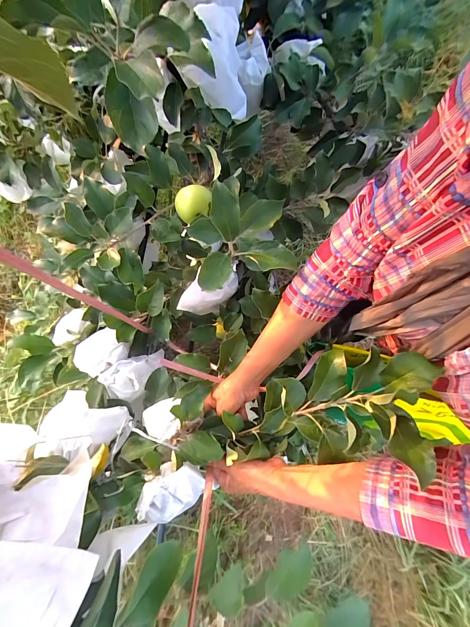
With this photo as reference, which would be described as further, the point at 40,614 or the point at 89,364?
the point at 89,364

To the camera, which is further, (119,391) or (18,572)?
(119,391)

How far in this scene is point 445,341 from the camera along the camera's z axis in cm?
27.9

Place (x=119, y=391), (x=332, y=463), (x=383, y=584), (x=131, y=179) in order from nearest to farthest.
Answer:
(x=332, y=463) < (x=131, y=179) < (x=119, y=391) < (x=383, y=584)

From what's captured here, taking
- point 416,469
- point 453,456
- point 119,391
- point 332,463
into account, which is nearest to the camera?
point 416,469

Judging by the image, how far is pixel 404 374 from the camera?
0.307 metres

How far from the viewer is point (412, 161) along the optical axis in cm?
24.5

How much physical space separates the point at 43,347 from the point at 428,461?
599 millimetres

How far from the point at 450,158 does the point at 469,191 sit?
0.130 feet

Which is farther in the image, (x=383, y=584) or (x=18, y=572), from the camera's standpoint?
(x=383, y=584)

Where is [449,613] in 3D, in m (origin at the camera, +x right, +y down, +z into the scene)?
(0.621, 0.867, 0.821)

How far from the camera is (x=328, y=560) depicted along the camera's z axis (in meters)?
1.036

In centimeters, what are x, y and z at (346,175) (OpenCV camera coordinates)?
(18.4, -22.8, 46.8)

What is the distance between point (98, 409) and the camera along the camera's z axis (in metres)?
0.454

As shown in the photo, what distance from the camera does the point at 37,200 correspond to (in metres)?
0.526

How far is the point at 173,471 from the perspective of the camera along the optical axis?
373 mm

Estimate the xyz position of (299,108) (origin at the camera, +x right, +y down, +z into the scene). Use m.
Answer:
(0.113, -0.362, 0.501)

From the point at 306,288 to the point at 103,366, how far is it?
14.43 inches

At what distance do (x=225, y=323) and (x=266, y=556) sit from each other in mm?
972

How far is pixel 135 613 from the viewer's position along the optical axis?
0.285 meters

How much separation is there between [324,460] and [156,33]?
0.489 m

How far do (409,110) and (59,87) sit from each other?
0.417 meters

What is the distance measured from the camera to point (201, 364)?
512mm
